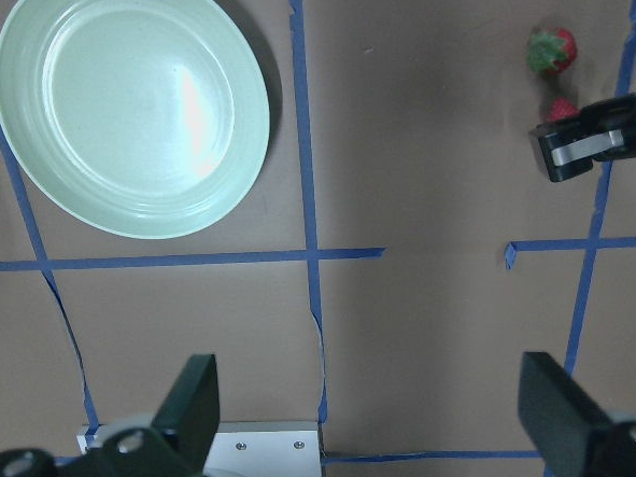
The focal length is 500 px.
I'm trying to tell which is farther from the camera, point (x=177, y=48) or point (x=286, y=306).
point (x=286, y=306)
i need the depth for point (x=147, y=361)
492 mm
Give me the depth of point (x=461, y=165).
396 mm
